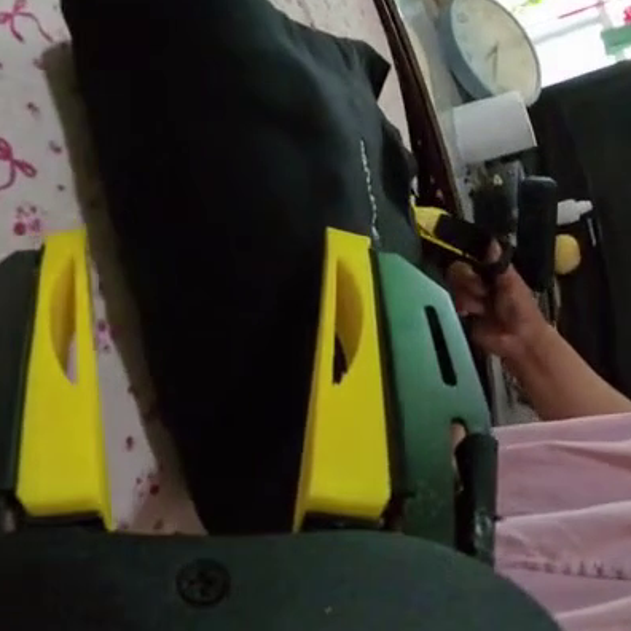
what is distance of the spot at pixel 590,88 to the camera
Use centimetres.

125.4 centimetres

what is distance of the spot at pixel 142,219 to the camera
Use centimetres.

23.5 centimetres

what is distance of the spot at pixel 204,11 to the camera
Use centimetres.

20.4 centimetres

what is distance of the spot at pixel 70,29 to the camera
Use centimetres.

20.8 centimetres

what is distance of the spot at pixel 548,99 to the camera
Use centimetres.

136.4 centimetres

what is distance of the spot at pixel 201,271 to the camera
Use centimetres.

23.3 centimetres

